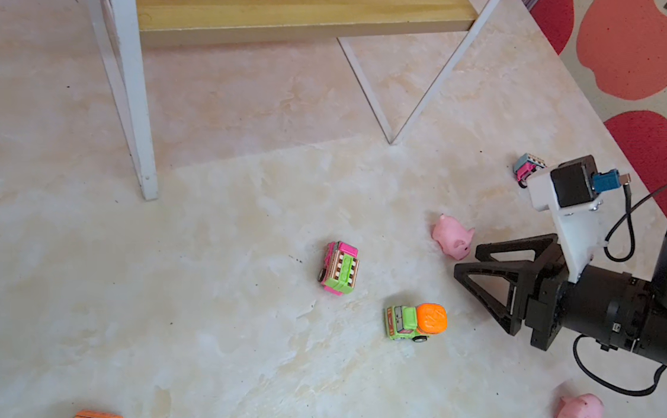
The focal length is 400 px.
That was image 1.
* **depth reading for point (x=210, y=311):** 33 centimeters.
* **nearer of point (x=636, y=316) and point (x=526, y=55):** Point (x=636, y=316).
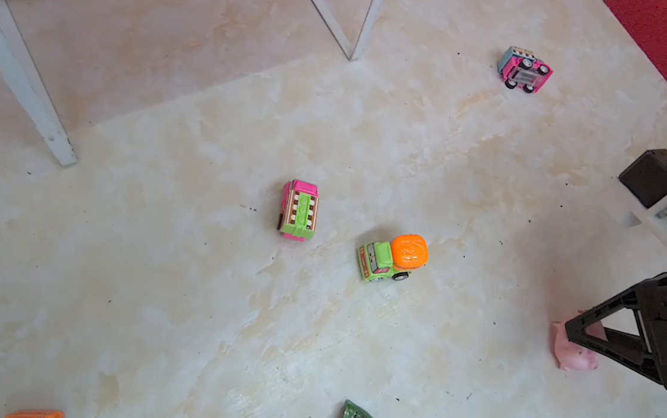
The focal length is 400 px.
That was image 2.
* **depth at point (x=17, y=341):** 25 centimeters.
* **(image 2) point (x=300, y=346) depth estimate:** 30 centimeters.
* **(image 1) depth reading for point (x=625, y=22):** 70 centimeters.
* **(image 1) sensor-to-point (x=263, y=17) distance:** 27 centimeters.
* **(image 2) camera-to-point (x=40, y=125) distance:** 27 centimeters.
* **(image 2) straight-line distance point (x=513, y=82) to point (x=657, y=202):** 24 centimeters.
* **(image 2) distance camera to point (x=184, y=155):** 34 centimeters.
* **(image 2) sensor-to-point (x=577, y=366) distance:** 35 centimeters.
